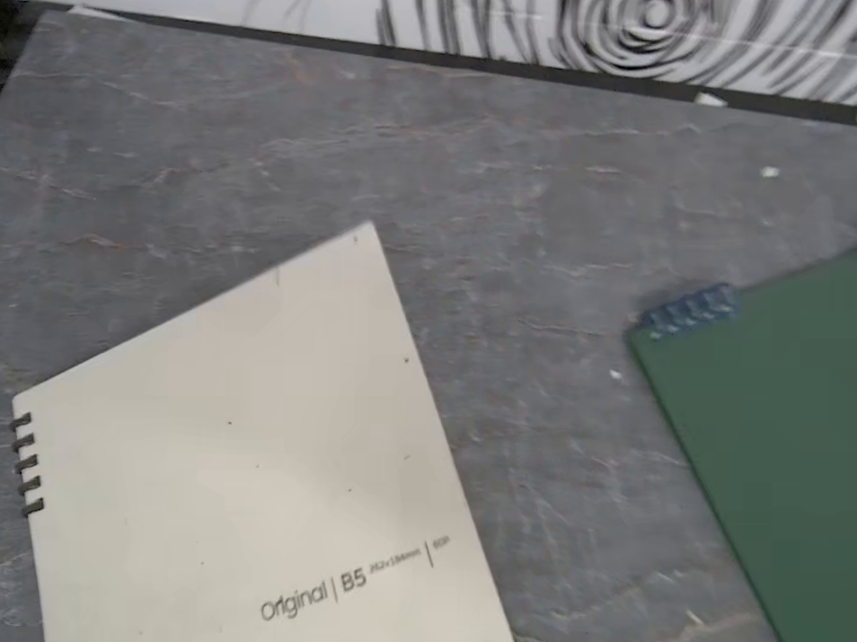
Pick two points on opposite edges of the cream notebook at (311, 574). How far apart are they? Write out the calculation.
Actual size ≈ 19.3 cm
Opposite edges: (41, 605), (482, 555)
Apparent size = √((482 − 41)² + (605 − 555)²) = 444 px
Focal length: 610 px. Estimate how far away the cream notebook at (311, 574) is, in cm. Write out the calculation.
Distance = focal length × actual size ÷ apparent size = 610 × 19.3 ÷ 444 = 26.5 cm
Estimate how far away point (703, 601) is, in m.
0.255
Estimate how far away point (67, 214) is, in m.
0.338
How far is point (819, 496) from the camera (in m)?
0.266
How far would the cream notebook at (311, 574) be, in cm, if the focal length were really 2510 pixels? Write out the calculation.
Distance = focal length × actual size ÷ apparent size = 2510 × 19.3 ÷ 444 = 109.1 cm
